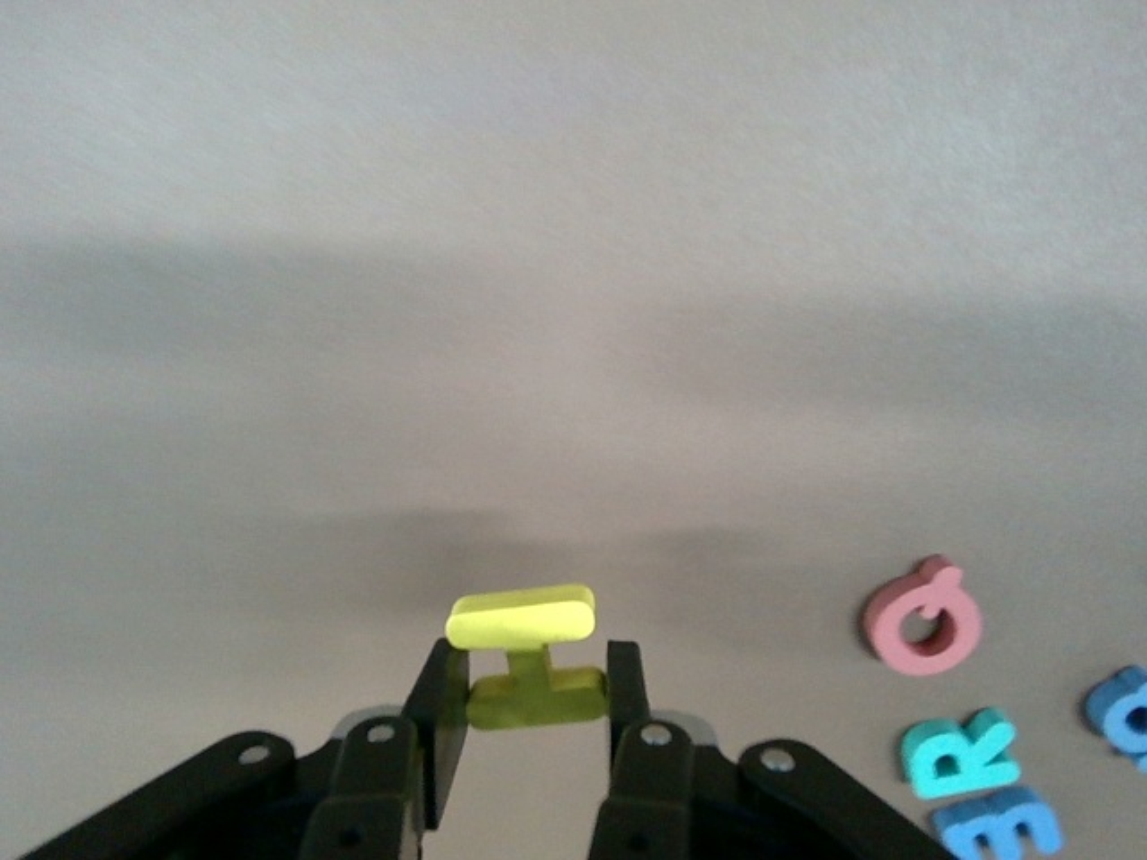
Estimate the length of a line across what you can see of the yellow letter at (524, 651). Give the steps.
Physical size ≈ 2.9 cm
Edges: (518, 589), (533, 725)
Size in pixels = √((533 − 518)² + (725 − 589)²) = 137 px
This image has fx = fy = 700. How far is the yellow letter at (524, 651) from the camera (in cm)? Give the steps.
Distance = focal length × physical size / size in pixels = 700 × 2.9 / 137 = 14.8 cm
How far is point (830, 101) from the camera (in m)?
0.18
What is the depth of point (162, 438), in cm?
21.2
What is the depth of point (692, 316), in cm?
19.6
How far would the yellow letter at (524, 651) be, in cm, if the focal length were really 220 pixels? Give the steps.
Distance = focal length × physical size / size in pixels = 220 × 2.9 / 137 = 4.7 cm
